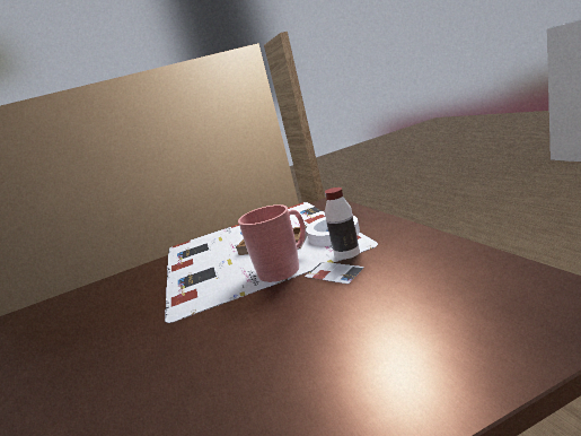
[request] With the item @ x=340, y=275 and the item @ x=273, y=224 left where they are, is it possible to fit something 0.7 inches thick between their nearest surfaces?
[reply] Yes.
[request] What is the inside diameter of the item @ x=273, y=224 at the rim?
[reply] Around 3.3 inches.
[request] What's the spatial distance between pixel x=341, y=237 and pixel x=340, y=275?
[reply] Around 2.8 inches.
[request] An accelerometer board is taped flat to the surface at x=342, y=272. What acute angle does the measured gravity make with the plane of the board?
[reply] Around 90°.
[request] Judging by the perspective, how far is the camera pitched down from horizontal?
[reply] Around 18°.
